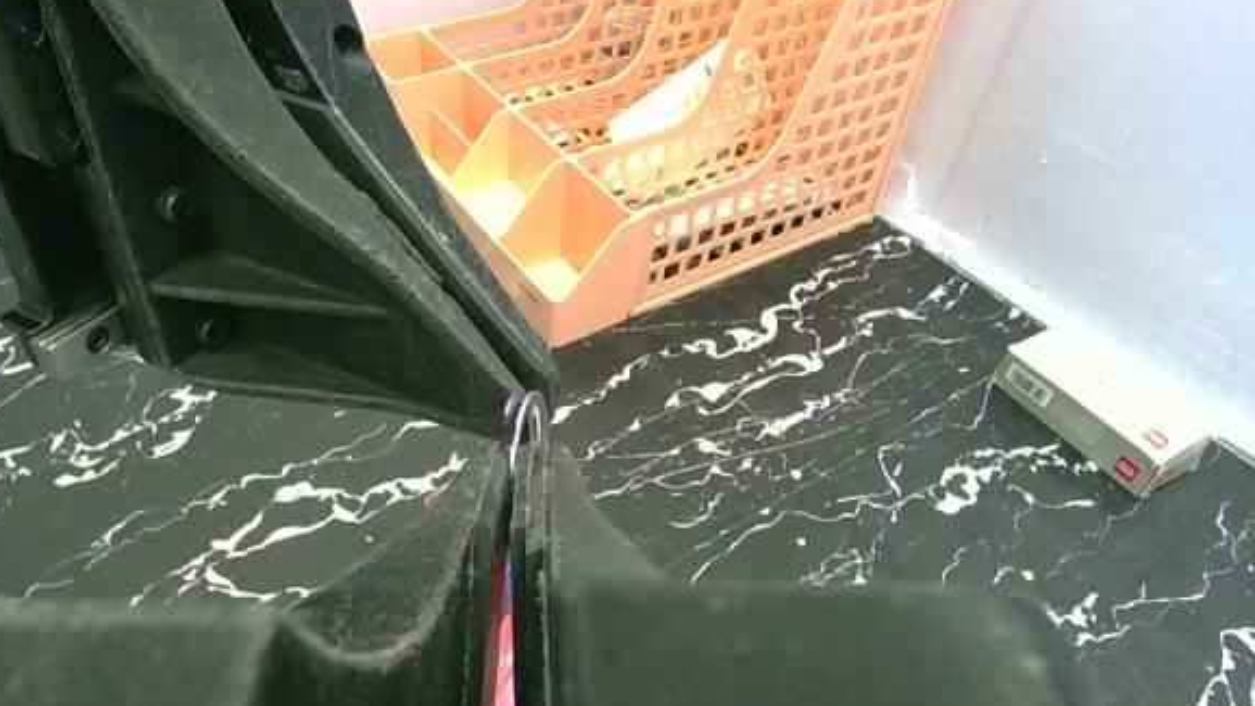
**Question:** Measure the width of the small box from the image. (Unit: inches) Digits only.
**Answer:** 2.5

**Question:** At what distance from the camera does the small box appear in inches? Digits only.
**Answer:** 20.8

